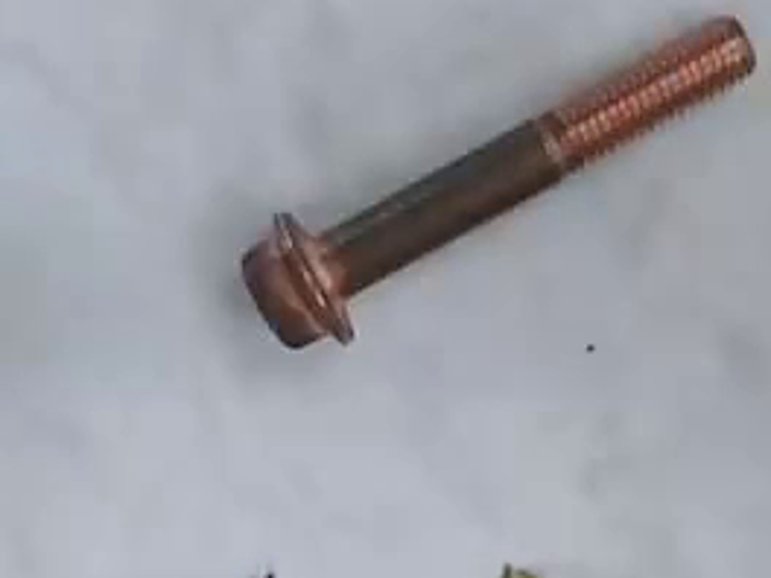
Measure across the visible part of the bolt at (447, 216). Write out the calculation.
Actual size: about 7.5 cm
Endpoints: (256, 304), (731, 87)
Size in the image = sqrt((731 - 256)^2 + (304 - 87)^2) = 522 px
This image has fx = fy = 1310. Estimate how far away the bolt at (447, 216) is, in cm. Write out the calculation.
Depth = focal length * actual size / size in the image = 1310 * 7.5 / 522 = 18.8 cm
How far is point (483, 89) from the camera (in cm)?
18.9
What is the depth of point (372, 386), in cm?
20.4
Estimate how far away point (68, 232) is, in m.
0.20
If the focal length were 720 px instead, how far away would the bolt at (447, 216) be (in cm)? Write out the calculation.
Depth = focal length * actual size / size in the image = 720 * 7.5 / 522 = 10.3 cm
